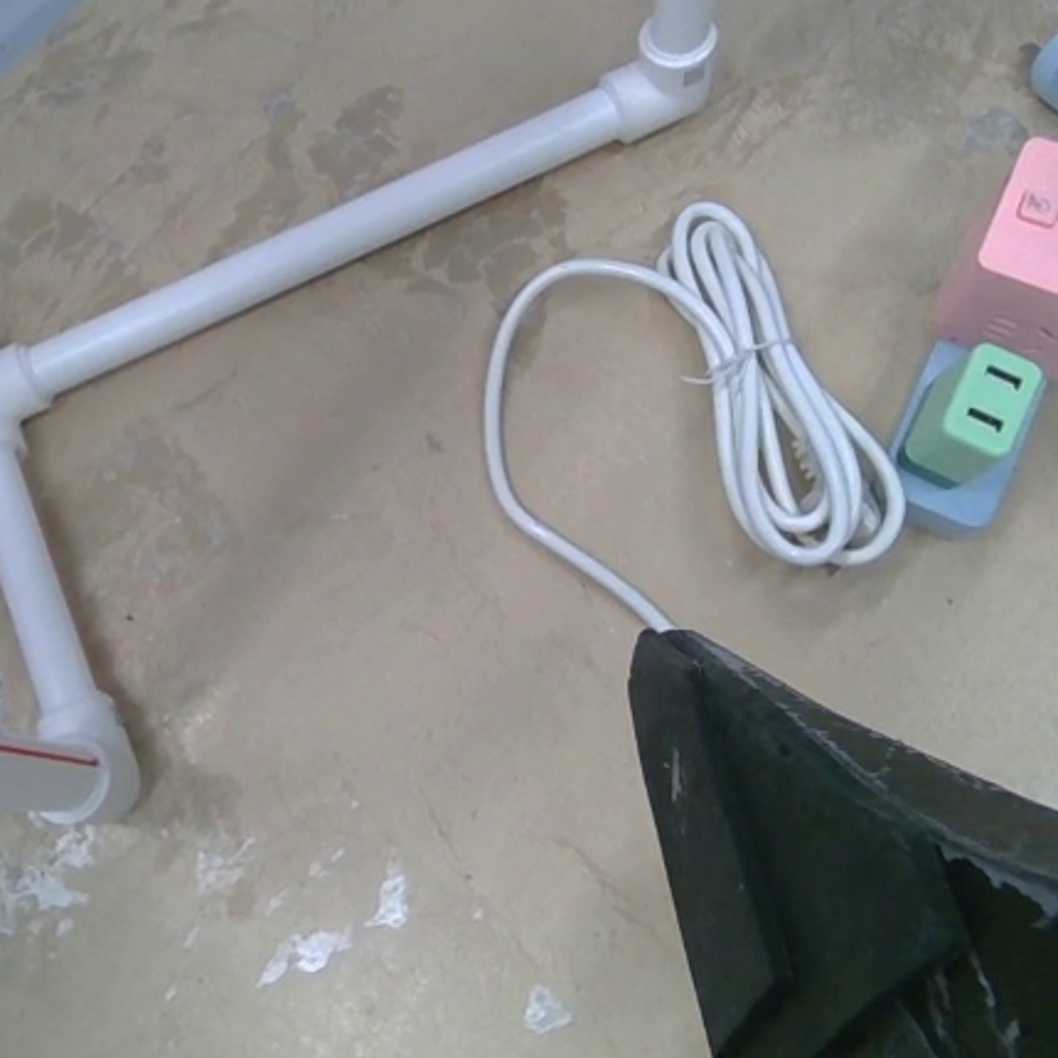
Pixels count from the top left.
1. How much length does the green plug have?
approximately 2.1 inches
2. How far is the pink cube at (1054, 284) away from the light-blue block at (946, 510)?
approximately 3.6 inches
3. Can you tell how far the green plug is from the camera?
approximately 14.6 inches
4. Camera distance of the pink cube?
approximately 14.5 inches
